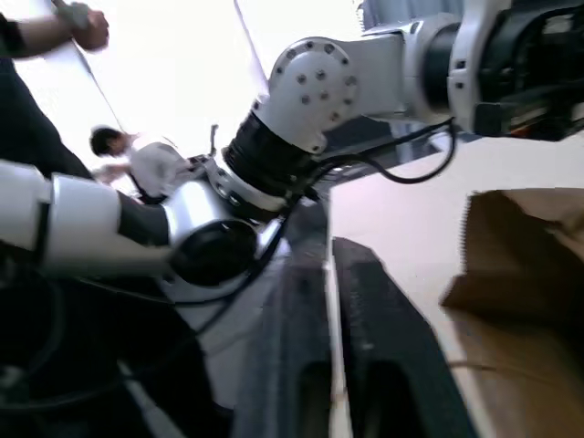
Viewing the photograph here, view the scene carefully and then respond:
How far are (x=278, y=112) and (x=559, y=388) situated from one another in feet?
0.819

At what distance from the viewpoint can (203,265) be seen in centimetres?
27.7

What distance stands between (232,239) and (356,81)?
143 mm

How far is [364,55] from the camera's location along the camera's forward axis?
22.4 cm

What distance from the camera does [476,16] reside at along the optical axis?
7.38 inches

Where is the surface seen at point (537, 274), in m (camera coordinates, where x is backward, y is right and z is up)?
(-0.232, 0.163, -0.036)

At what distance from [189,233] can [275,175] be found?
0.253 feet

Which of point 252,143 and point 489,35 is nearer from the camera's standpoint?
point 489,35

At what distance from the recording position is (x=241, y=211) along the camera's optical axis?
0.279 meters

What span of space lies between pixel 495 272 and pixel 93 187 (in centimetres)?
28.3

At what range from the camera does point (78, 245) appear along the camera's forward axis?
0.786 feet

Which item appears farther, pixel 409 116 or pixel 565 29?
pixel 409 116

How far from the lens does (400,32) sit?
217 mm

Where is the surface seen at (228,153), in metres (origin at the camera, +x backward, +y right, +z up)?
(-0.273, -0.045, 0.049)

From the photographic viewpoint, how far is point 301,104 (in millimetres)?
237

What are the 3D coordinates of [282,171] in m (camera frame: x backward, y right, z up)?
(-0.265, -0.004, 0.035)

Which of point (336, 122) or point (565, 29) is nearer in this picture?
point (565, 29)

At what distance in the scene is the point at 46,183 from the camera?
0.775 feet

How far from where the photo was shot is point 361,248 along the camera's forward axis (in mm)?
86

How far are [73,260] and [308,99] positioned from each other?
0.192m
